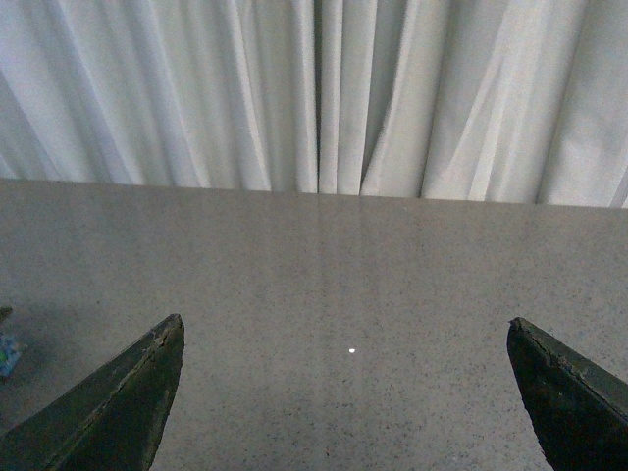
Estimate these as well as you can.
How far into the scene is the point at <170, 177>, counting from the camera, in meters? 0.758 m
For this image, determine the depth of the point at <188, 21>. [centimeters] 59.6 cm
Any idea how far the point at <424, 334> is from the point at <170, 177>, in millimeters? 572 mm
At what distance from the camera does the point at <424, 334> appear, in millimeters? 407 mm
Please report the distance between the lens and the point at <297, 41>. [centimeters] 55.2 cm
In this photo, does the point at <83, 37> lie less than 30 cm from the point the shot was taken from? No
